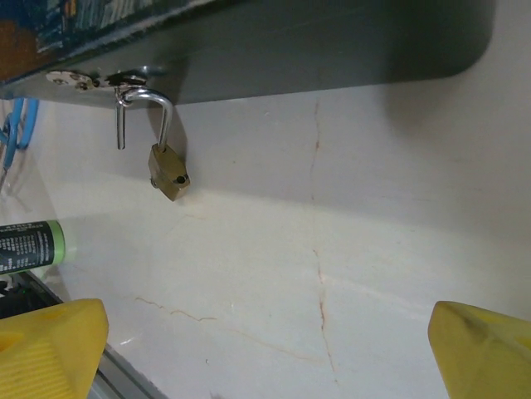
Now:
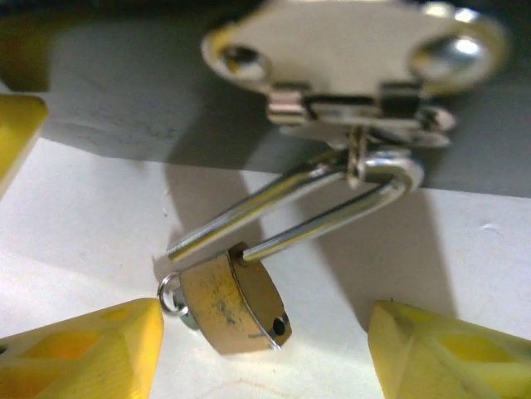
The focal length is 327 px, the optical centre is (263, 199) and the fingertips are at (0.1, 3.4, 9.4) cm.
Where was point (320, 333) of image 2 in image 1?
[213, 185]
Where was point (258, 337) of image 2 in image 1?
[171, 185]
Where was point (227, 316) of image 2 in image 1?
[160, 177]
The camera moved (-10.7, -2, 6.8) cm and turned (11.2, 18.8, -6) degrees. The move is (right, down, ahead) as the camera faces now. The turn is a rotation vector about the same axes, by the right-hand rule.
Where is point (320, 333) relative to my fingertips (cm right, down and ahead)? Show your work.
Match in image 1: (213, 185)
Lens distortion: small
With the camera's turn undone = (213, 185) rotated by (-11.2, -18.8, 6) degrees = (90, 240)
Disparity in x = 90 - 320 = -230 px
Pixels from centre = 90 - 263 = -173 px
Depth = (focal length × move right - pixels from centre × move ahead) / disparity = (327 × (-10.7) - (-173) × 6.8) / (-230) = (-3498.9 - (-1176.4)) / (-230) = -2322.5 / (-230) = 10.1 cm
Right of the camera = (x - centre x) × depth / focal length = (320 - 263) × 10.1 / 327 = 1.8 cm
Down from the camera = (y - centre y) × depth / focal length = (333 - 199) × 10.1 / 327 = 4.1 cm
Offset = (right, down, depth) - fingertips = (1.8, 4.1, 10.1) - (0.1, 3.4, 9.4) = (1.7, 0.7, 0.7) cm
Would closing now pinch that exact spot? maybe
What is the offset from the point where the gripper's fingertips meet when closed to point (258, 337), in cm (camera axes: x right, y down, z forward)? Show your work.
Match in image 1: (171, 185)
Lens distortion: small
With the camera's turn undone = (171, 185) rotated by (-11.2, -18.8, 6) degrees = (35, 235)
Disparity in x = 35 - 258 = -223 px
Pixels from centre = 35 - 263 = -228 px
Depth = (focal length × move right - pixels from centre × move ahead) / disparity = (327 × (-10.7) - (-228) × 6.8) / (-223) = (-3498.9 - (-1550.4)) / (-223) = -1948.5 / (-223) = 8.7 cm
Right of the camera = (x - centre x) × depth / focal length = (258 - 263) × 8.7 / 327 = -0.1 cm
Down from the camera = (y - centre y) × depth / focal length = (337 - 199) × 8.7 / 327 = 3.7 cm
Offset = (right, down, depth) - fingertips = (-0.1, 3.7, 8.7) - (0.1, 3.4, 9.4) = (-0.2, 0.3, -0.7) cm
Would closing now pinch that exact spot? yes
